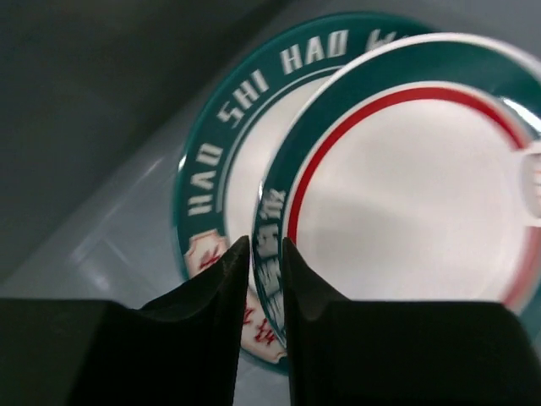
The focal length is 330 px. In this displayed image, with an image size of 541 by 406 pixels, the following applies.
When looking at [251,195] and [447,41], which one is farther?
[251,195]

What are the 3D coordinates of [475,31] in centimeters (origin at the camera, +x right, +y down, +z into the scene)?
(11.9, -10.2, 19.9)

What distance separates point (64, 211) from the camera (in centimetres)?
19.8

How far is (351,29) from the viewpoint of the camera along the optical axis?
0.170 metres

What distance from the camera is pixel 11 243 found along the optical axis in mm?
180

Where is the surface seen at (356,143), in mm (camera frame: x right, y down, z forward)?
(42, -31, 179)

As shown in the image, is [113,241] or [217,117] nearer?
[217,117]

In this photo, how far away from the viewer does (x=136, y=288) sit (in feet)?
0.738

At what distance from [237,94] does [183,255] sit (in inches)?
3.69

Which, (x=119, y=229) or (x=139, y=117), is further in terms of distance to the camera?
(x=119, y=229)

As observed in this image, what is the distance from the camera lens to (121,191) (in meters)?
0.212

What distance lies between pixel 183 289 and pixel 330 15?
152 millimetres

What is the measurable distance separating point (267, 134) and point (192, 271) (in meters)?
0.087

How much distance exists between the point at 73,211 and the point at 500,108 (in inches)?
9.85

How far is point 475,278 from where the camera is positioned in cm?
18.7

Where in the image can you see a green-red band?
[406,203]

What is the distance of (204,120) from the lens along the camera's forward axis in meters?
0.182

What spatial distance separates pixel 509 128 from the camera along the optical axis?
0.556ft
